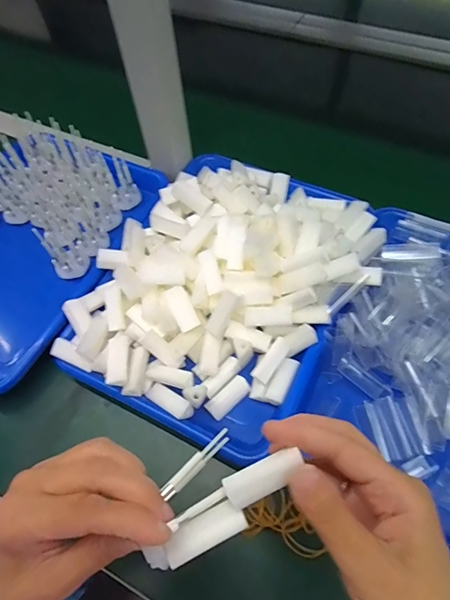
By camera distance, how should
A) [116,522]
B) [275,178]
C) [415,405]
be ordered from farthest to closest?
[275,178]
[415,405]
[116,522]

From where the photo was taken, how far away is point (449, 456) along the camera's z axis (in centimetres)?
35.0

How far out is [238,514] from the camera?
220mm

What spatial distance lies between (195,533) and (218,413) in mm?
168

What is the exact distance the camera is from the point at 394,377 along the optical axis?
0.38 meters

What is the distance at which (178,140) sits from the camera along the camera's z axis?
0.51 m

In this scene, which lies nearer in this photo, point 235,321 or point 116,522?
point 116,522

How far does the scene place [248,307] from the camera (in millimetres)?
386

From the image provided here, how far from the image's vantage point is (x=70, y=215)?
0.51 meters

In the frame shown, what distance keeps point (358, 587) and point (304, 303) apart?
9.49 inches

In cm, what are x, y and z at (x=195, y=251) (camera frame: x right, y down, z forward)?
(-3.0, -5.0, 40.9)

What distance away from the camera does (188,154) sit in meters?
0.53

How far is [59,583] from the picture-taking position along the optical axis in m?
0.21

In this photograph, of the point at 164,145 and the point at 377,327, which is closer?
the point at 377,327

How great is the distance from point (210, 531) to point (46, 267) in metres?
0.46

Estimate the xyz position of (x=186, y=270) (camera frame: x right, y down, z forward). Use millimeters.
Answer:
(-38, -29, 398)

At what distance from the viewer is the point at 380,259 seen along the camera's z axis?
0.42 m

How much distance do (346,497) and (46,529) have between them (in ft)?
0.53

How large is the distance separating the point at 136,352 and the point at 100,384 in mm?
47

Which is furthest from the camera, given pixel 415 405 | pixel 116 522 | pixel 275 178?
pixel 275 178

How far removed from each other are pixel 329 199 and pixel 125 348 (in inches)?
11.57

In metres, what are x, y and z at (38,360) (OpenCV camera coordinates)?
(-0.191, 0.061, 0.407)
